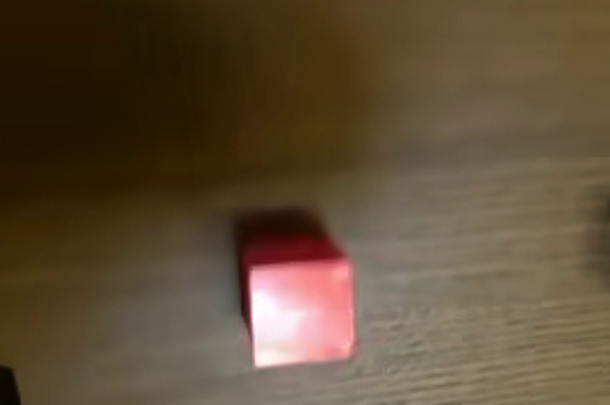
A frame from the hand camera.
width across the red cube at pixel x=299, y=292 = 2.6 cm
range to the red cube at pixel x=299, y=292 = 17.9 cm
